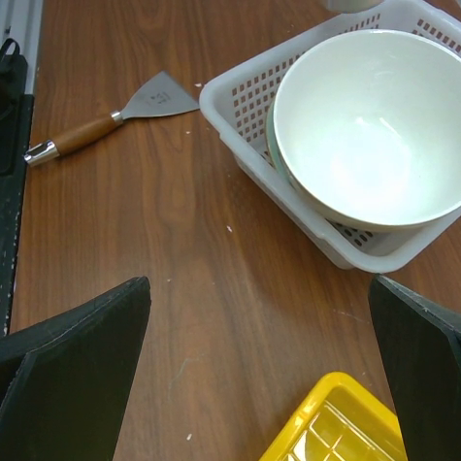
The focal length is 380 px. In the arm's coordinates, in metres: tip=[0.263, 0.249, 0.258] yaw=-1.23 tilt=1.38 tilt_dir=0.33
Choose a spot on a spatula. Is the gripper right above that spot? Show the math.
Spatula: at (160, 97)
Spot straight below the gripper: (236, 380)
Error right in the picture ≈ -0.116 m
Error up in the picture ≈ 0.354 m
Picture right, in the arm's axes = (cos(yaw), sin(yaw)) = (cos(-1.23), sin(-1.23)) = (0.334, -0.942)
Picture up, in the arm's axes = (-sin(yaw), cos(yaw)) = (0.942, 0.334)
Move = error right × picture right + error up × picture up = -0.116 × (0.334, -0.942) + 0.354 × (0.942, 0.334) = (0.295, 0.228) m
New position = tip + move = (0.263, 0.249) + (0.295, 0.228) = (0.558, 0.477) m
Length of the move = √(0.295² + 0.228²) = 0.373 m
Lined up (within 0.02 m)? 0.373 ≥ 0.02, so no
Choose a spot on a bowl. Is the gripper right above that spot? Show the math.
Bowl: at (386, 131)
Spot straight below the gripper: (236, 380)
Error right in the picture ≈ 0.133 m
Error up in the picture ≈ 0.214 m
Picture right, in the arm's axes = (cos(yaw), sin(yaw)) = (cos(-1.23), sin(-1.23)) = (0.334, -0.942)
Picture up, in the arm's axes = (-sin(yaw), cos(yaw)) = (0.942, 0.334)
Move = error right × picture right + error up × picture up = 0.133 × (0.334, -0.942) + 0.214 × (0.942, 0.334) = (0.246, -0.054) m
New position = tip + move = (0.263, 0.249) + (0.246, -0.054) = (0.509, 0.195) m
Length of the move = √(0.246² + (-0.054)²) = 0.252 m
Lined up (within 0.02 m)? 0.252 ≥ 0.02, so no
